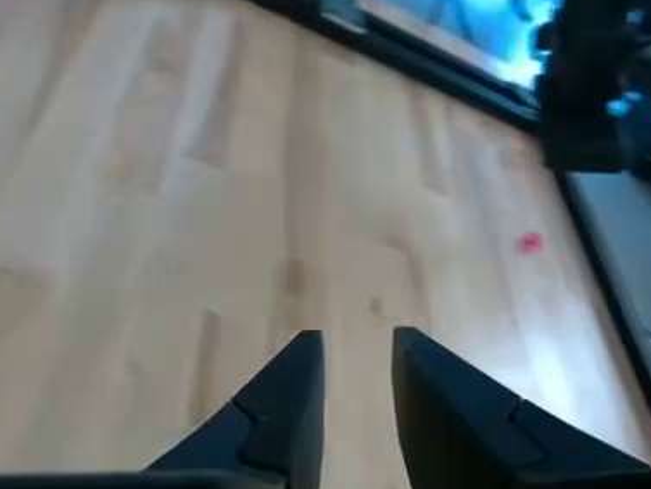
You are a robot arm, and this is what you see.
From the viewpoint of this photo, the spot at <480, 170> is 0.63 m away.
From the viewpoint of this photo, the spot at <574, 59> is 0.43 m away.
From the viewpoint of this photo, the spot at <574, 130> is 0.43 m away.
From the viewpoint of this photo, the spot at <170, 23> is 0.52 m away.
From the viewpoint of this photo, the spot at <80, 401> is 0.27 m away.
From the viewpoint of this photo, the spot at <399, 26> is 0.73 m away.
